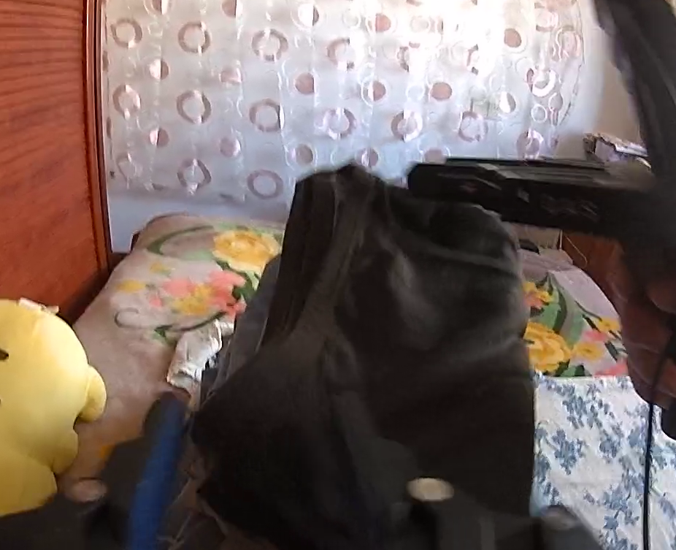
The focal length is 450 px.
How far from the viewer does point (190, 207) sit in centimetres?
201.4

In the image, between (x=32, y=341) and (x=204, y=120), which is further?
(x=204, y=120)

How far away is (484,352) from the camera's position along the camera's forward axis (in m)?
0.190

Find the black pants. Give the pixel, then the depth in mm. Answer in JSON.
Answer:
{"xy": [368, 358], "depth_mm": 186}

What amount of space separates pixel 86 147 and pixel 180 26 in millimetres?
1037

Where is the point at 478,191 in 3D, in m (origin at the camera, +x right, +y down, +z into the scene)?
(0.066, -0.038, 0.200)

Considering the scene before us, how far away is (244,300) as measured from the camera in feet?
3.255

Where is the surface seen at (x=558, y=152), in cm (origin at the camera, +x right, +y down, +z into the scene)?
(114.0, -61.6, 203.5)

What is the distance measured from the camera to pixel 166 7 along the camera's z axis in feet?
5.206

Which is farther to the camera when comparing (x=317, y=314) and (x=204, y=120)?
(x=204, y=120)

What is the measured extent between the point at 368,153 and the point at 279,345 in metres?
1.924

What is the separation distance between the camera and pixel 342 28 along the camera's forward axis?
5.682 ft

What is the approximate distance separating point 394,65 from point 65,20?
4.708 feet

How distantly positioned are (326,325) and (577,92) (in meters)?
2.311

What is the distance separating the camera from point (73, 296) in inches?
36.62

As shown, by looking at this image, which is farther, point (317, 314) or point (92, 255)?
point (92, 255)

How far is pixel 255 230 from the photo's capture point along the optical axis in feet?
4.272

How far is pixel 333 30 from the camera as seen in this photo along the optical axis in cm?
173.3

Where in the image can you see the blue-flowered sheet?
(652,505)
